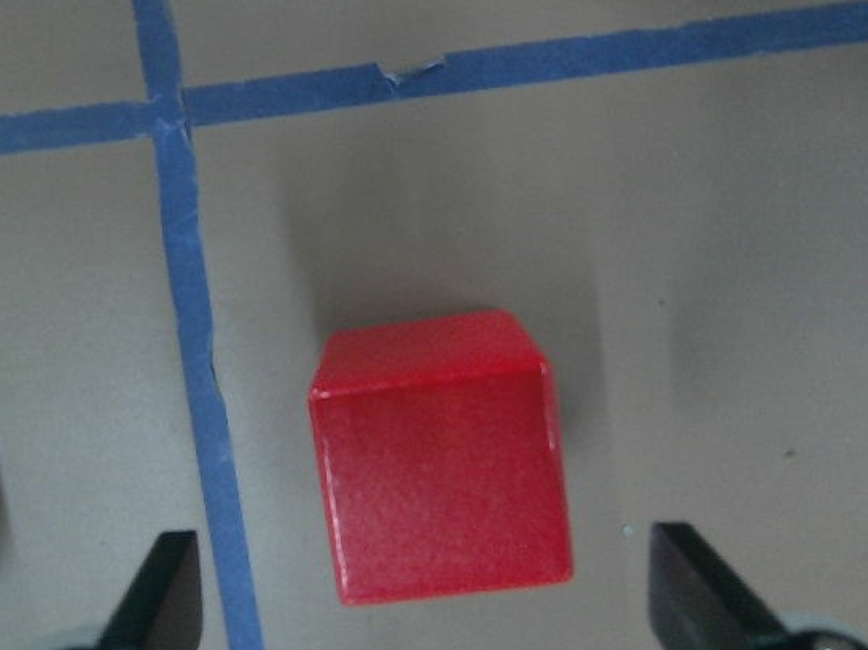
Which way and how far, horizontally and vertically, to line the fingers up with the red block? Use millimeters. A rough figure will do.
That's 3 mm right and 29 mm up.
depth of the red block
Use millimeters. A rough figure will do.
149 mm from the camera.
